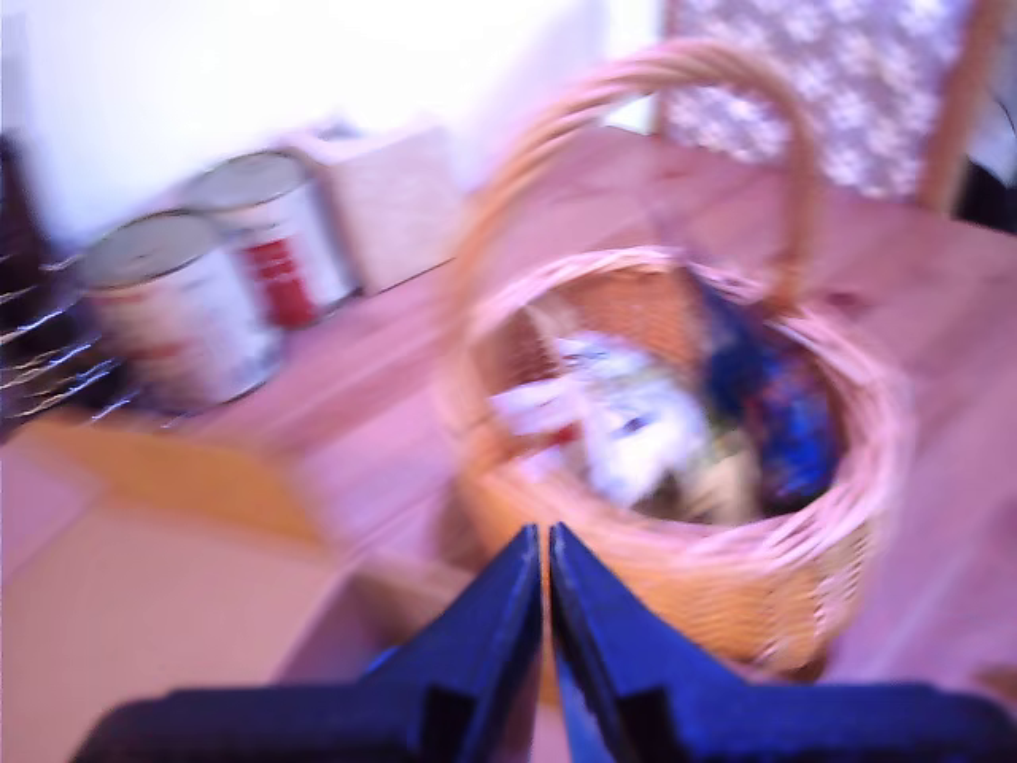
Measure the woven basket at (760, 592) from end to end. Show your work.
Real size ~ 22.0 cm
Edge pixels: (559, 102), (765, 668)
Size in pixels = sqrt((765 - 559)**2 + (668 - 102)**2) = 602 px
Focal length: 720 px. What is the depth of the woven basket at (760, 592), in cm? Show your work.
Distance from the camera = focal length * real size / size in pixels = 720 * 22.0 / 602 = 26.3 cm
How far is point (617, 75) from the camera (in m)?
0.221
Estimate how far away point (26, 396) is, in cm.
47.0
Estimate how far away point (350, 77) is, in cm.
62.9
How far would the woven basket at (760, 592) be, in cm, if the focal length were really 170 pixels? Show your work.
Distance from the camera = focal length * real size / size in pixels = 170 * 22.0 / 602 = 6.2 cm
